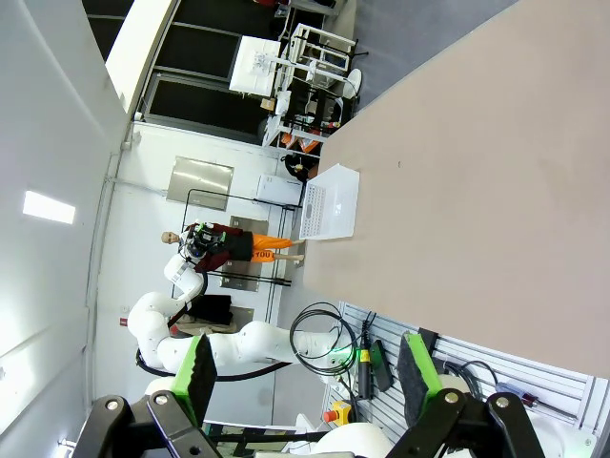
**What's the depth to the spot at pixel (286, 220)? No need to be exact.**
About 4.6 m.

**how far the spot at pixel (248, 251) from the spot at pixel (286, 220)
No need to be exact.**
About 1.0 m.

**Please tell me whether the spot at pixel (20, 200) or the spot at pixel (97, 292) is farther from the camera.**
The spot at pixel (97, 292).

**In this picture, how far from the camera is the spot at pixel (248, 251)? No need to be exact.**
About 3.7 m.

**camera to the spot at pixel (161, 128) distance pls
No need to be exact.**
About 4.1 m.

